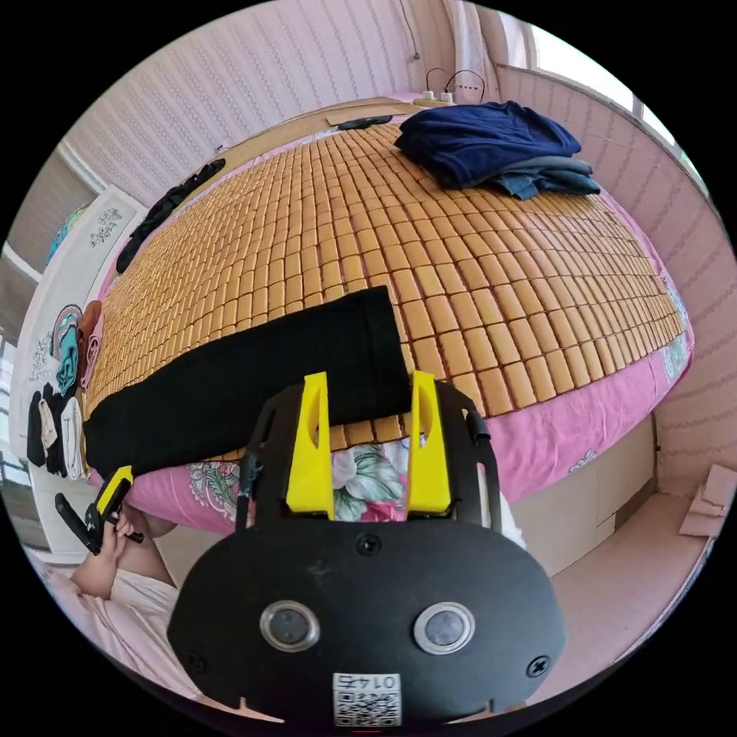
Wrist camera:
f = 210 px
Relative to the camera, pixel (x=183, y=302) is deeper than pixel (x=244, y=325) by 56 millimetres.
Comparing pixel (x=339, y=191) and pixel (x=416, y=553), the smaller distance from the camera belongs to pixel (x=416, y=553).
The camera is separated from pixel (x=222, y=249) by 299 millimetres.
